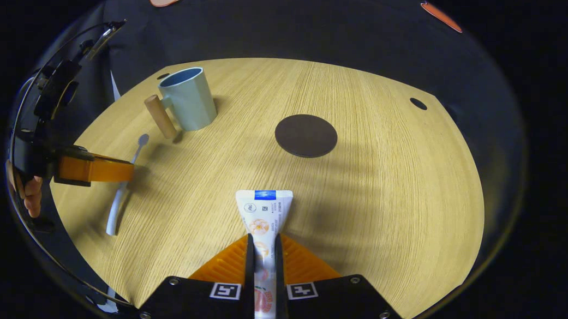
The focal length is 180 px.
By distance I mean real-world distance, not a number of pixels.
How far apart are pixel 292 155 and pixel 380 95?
0.288 metres

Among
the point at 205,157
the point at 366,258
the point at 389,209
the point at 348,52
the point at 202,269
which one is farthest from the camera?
the point at 348,52

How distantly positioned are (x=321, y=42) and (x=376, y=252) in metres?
0.544

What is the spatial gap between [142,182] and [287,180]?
7.53 inches

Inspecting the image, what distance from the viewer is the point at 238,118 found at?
253mm

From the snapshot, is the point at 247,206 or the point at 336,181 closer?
the point at 247,206

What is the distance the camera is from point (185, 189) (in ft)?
0.564

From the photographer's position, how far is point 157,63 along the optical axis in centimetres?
44.1

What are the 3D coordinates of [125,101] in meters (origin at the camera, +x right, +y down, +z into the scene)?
(-0.488, -0.218, 0.346)

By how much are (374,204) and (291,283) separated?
0.137 m

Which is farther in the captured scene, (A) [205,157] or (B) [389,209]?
(A) [205,157]

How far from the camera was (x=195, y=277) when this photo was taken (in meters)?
0.066

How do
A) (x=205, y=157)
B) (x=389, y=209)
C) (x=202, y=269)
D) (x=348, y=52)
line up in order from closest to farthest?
(x=202, y=269), (x=389, y=209), (x=205, y=157), (x=348, y=52)

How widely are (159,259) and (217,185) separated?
0.119 m

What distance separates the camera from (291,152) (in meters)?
0.209

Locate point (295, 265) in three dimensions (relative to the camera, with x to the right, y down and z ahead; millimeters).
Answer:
(9, 74, 89)

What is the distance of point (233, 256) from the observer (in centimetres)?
9.7

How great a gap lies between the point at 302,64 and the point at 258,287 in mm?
537

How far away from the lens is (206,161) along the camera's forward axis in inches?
7.85

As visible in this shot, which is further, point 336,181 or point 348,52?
point 348,52

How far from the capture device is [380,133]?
0.792 feet

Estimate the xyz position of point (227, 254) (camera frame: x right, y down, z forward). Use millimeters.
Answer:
(-37, 74, 99)

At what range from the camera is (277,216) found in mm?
131
